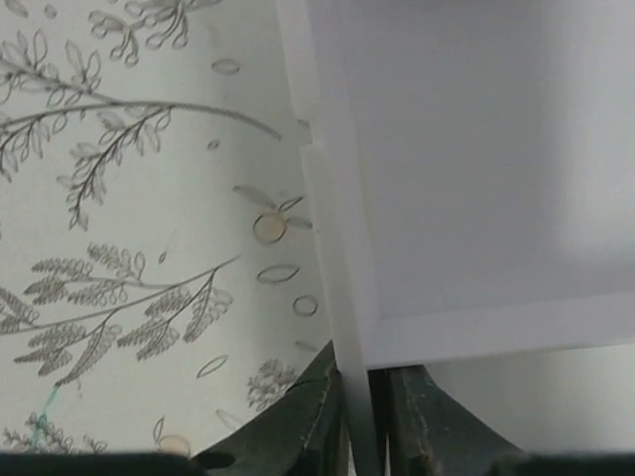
Q1. Seen from the camera, which is farther off, point (466, 468) or point (175, 444)?
Options: point (466, 468) | point (175, 444)
A1. point (175, 444)

Q2. Tell me how far it is between point (541, 219) and point (117, 6).
Options: 11.9 cm | 16.8 cm | 6.0 cm | 8.5 cm
A2. 11.9 cm

Q3. Now determine: point (445, 468) or point (541, 219), which is farther from the camera?
Options: point (541, 219) | point (445, 468)
A3. point (541, 219)

Q4. Along the viewing direction, how far away is point (117, 6)?
Options: 7.9 cm | 15.4 cm
A4. 15.4 cm

Q5. Determine whether point (55, 80) is located at a distance greater than 30 cm from the camera.
Options: No | Yes
A5. No

Q6. Compute the depth of point (307, 354) in camera coordinates.
Options: 10.4 cm | 15.9 cm
A6. 15.9 cm

